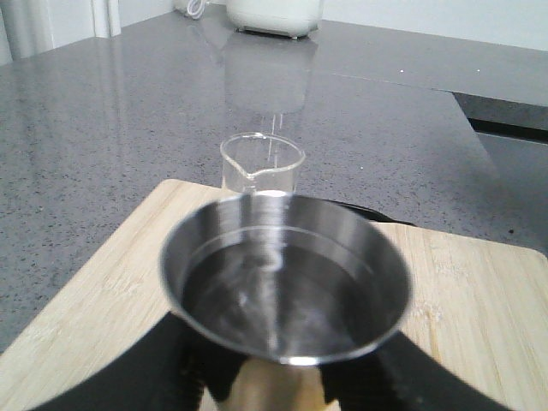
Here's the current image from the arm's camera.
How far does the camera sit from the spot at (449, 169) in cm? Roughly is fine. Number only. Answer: 44
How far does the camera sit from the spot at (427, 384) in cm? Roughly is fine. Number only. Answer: 7
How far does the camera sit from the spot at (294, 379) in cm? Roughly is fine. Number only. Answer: 7
